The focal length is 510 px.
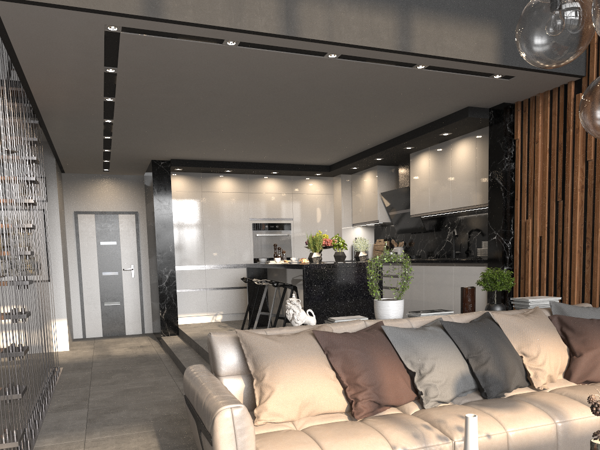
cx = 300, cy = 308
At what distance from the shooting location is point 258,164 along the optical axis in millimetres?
7665

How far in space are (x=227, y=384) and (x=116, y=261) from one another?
250 inches

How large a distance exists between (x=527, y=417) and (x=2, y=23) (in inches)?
146

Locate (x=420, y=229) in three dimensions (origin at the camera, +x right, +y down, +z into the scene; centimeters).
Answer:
(168, -109, 714)

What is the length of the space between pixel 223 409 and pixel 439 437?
3.45ft

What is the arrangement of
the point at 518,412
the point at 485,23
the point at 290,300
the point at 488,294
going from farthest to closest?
the point at 488,294 > the point at 485,23 > the point at 290,300 > the point at 518,412

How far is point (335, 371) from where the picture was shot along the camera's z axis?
9.17 feet

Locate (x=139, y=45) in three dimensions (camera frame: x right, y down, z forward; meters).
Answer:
(-1.06, -1.74, 3.39)

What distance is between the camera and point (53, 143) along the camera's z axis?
240 inches

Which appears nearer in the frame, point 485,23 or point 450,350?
point 450,350

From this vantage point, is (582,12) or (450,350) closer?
(582,12)

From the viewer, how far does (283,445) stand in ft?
7.52

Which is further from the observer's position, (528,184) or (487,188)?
(487,188)

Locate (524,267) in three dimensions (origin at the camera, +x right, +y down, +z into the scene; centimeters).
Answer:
(217, -40, 497)

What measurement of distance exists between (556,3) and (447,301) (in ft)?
14.9

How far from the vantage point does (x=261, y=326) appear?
737 centimetres

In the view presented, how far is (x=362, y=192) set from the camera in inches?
318

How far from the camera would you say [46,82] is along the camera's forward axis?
404 centimetres

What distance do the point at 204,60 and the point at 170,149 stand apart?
3.06 m

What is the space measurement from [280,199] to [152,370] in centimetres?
378

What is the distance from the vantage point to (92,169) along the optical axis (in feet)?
25.8

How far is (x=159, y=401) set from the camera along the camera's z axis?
449 centimetres

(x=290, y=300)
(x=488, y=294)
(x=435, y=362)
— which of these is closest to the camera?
(x=435, y=362)
